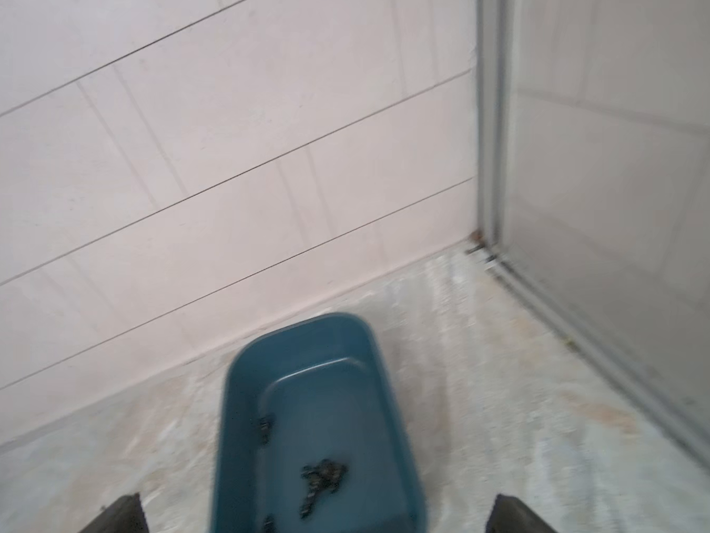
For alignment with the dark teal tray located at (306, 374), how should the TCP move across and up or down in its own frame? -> left by 0.2in and down by 6.6in
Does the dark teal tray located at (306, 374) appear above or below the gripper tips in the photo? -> above
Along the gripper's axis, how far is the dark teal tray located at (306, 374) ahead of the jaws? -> 11.5in
